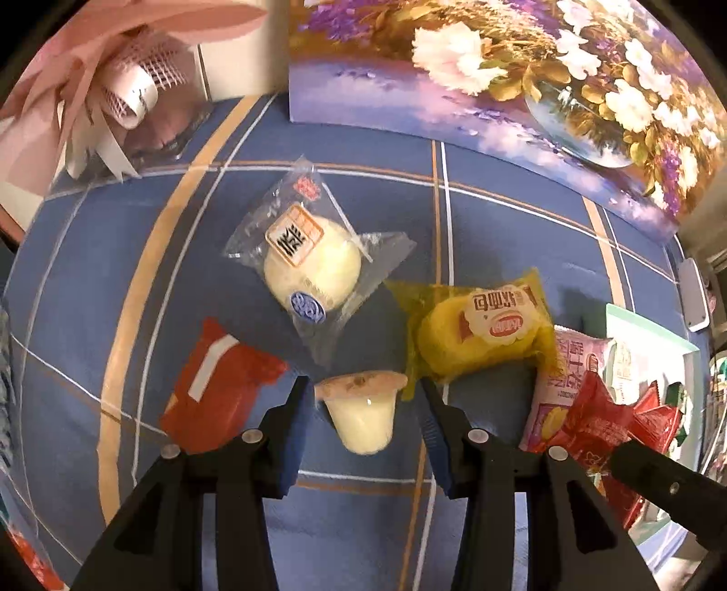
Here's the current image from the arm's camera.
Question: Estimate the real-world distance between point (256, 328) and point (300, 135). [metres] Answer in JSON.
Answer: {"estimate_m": 0.20}

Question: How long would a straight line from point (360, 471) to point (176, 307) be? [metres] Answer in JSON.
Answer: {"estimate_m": 0.16}

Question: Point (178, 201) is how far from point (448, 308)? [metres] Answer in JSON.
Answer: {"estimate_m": 0.24}

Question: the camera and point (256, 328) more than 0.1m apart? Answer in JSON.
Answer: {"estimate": true}

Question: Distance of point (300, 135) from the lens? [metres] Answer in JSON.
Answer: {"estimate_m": 0.23}

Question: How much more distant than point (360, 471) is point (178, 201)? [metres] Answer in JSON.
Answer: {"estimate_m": 0.05}

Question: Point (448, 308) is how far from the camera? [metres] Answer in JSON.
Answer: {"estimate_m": 0.14}

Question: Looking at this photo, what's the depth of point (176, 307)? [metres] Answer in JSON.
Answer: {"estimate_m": 0.17}

